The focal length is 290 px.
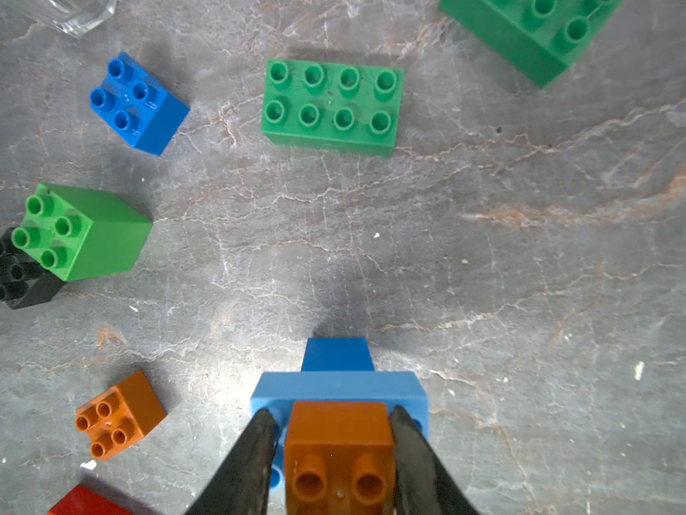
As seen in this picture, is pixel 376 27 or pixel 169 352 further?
pixel 169 352

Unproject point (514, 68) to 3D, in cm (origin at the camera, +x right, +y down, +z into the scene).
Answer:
(8.3, -8.6, 14.3)

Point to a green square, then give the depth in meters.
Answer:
(83,231), 0.126 meters

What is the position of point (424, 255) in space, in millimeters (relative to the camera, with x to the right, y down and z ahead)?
(42, -1, 154)

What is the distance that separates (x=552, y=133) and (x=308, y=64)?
12.1cm

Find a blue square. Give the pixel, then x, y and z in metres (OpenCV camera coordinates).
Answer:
[137,102], at (-0.103, -0.072, 0.139)

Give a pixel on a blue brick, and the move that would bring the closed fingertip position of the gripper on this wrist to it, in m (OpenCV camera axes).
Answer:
(337, 355), offset (0.000, -0.005, 0.049)

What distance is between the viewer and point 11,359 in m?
0.18

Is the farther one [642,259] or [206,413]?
[206,413]

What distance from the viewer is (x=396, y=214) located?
15.3 cm

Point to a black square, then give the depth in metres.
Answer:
[12, 276], 0.148 metres

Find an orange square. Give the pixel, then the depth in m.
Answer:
[121, 415], 0.155 m

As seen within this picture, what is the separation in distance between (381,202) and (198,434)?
169mm

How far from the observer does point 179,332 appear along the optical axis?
0.17 metres

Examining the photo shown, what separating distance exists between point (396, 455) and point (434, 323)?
0.09 m

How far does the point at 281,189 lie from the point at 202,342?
0.316 feet

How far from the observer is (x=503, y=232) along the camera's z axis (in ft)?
0.49

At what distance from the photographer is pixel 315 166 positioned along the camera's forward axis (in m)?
0.15

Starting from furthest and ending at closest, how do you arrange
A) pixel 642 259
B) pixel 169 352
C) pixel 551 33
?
pixel 169 352, pixel 642 259, pixel 551 33

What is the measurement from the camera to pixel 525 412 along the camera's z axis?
0.16m

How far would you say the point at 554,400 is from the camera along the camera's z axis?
0.15 m

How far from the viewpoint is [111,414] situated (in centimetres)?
15.3

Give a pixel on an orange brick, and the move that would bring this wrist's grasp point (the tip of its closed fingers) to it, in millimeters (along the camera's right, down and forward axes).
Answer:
(339, 440), offset (2, -2, -14)
